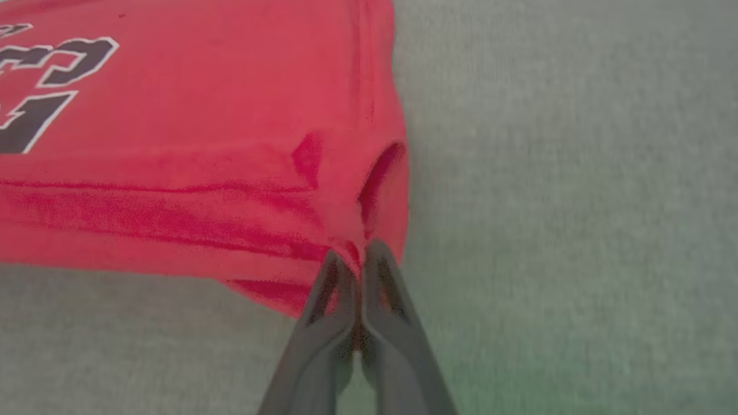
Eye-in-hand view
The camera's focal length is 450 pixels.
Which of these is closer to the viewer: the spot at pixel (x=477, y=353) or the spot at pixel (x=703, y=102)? The spot at pixel (x=477, y=353)
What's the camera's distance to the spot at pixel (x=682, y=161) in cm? 19.0 centimetres
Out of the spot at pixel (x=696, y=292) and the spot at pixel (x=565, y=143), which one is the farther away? The spot at pixel (x=565, y=143)
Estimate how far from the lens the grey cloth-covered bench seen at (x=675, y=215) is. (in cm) 17.8 centimetres
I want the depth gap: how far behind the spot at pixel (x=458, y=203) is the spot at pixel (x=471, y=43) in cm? 4.9 centimetres
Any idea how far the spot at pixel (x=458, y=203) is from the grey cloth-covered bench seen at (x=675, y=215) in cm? 8.3 centimetres
